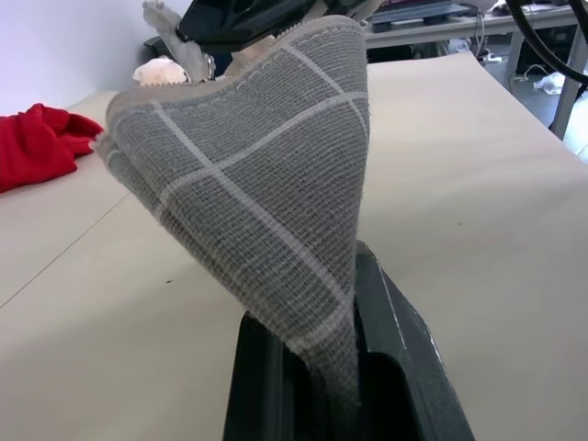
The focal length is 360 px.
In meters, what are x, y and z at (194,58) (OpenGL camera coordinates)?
(-0.040, 0.067, -0.147)

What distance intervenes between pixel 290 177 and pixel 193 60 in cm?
11.0

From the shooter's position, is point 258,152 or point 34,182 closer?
point 258,152

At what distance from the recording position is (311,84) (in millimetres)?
72

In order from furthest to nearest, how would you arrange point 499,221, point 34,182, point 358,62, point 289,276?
point 34,182
point 499,221
point 358,62
point 289,276

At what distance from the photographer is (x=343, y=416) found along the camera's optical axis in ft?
0.193

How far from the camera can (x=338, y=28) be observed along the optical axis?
0.080 metres

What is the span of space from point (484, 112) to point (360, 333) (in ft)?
1.361

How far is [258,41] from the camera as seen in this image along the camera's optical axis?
0.154m

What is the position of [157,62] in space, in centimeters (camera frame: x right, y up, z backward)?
(-22.4, 26.5, -59.2)

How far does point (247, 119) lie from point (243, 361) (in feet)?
0.145

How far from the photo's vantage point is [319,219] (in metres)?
0.061

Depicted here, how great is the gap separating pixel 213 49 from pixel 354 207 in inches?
4.28

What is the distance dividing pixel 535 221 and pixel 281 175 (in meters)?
0.220

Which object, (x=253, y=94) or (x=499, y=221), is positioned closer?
(x=253, y=94)

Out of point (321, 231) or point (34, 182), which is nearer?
point (321, 231)

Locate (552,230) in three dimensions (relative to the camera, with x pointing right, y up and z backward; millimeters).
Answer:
(154, -5, -212)

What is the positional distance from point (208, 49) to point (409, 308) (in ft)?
0.410

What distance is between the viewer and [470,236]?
8.59 inches

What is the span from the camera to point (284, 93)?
0.072 m

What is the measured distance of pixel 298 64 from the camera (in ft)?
0.243

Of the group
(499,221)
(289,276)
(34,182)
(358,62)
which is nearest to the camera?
(289,276)

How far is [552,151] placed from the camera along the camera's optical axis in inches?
11.90
